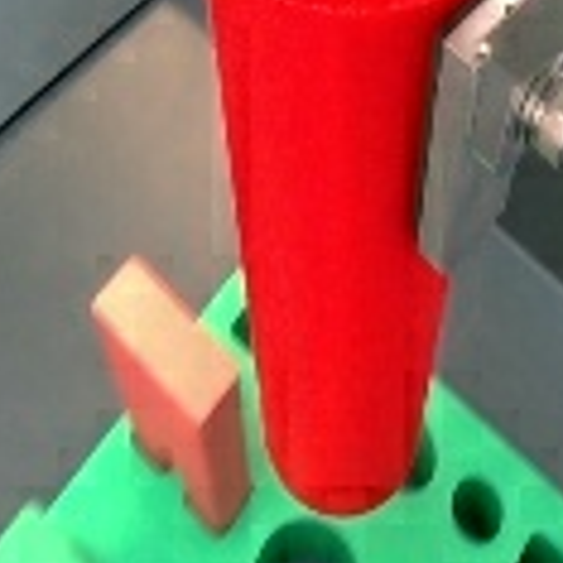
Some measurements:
Prompt: What is the distance between the camera and the spot at pixel (x=300, y=387)? Use mm.
Response: I'd say 175 mm.

Prompt: What is the distance between the camera and the spot at pixel (x=300, y=194)? Use mm.
Response: I'd say 132 mm.

Prompt: What is the distance between the camera and the spot at pixel (x=286, y=502)? Use mm.
Response: I'd say 384 mm.

Prompt: What is the distance between the camera and the spot at pixel (x=531, y=16)? Use mm.
Response: I'd say 103 mm.

Prompt: What is the distance between the camera and the spot at pixel (x=454, y=440)? Use mm.
Response: I'd say 397 mm.

Prompt: What is the distance between the camera and the spot at pixel (x=194, y=401)? Use mm.
Response: I'd say 296 mm.

Prompt: Let me know the depth of the spot at pixel (x=310, y=483). Use mm.
Response: The spot at pixel (x=310, y=483) sits about 207 mm away.

Prompt: Find the distance between the spot at pixel (x=286, y=502) and the spot at pixel (x=300, y=194). Use mm.
Response: It comes to 270 mm.

